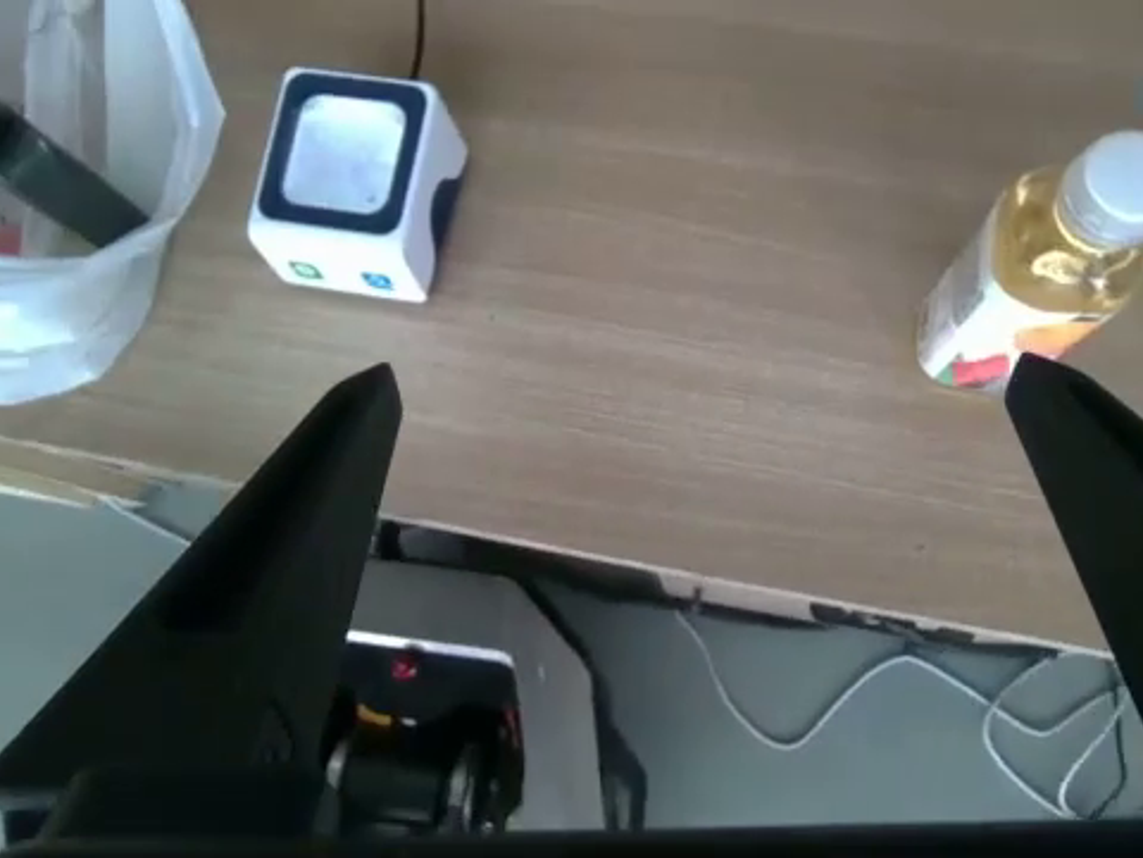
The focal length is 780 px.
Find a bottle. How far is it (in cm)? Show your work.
Position in the image: (1048, 270)
Edges: (989, 216), (1118, 310)
Span in the image = √((1118 - 989)² + (310 - 216)²) = 160 px
True span ≈ 6.6 cm
Depth = focal length · true span / span in the image = 780 · 6.6 / 160 = 32.2 cm
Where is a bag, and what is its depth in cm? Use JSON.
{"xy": [10, 308], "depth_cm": 40.7}
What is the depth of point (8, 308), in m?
0.406
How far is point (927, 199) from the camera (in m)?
0.489
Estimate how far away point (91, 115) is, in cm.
49.8
